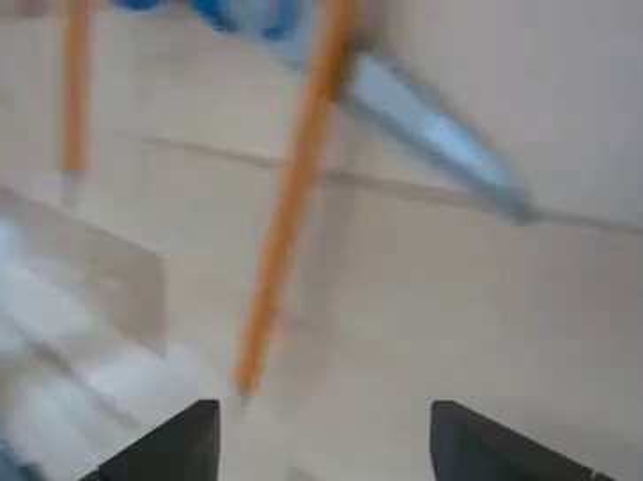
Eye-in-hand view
Prompt: How far is the orange wooden pencil located at 323,64 from my fingertips (m)?
Response: Roughly 0.080 m.

